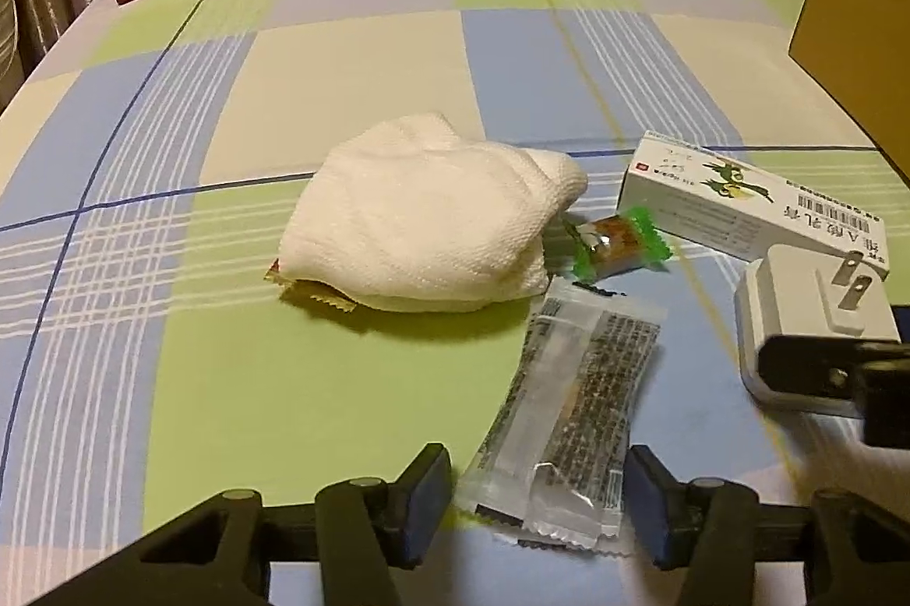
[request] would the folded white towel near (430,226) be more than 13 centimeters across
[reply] no
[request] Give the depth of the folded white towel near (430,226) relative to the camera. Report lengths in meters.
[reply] roughly 0.183 meters
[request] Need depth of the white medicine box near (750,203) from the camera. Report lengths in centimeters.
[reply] roughly 23.6 centimeters
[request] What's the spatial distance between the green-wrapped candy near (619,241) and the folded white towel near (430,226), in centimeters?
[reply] roughly 8.2 centimeters
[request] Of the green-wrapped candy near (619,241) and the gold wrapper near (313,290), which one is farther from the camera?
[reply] the green-wrapped candy
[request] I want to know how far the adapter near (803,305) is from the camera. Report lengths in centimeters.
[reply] roughly 19.6 centimeters
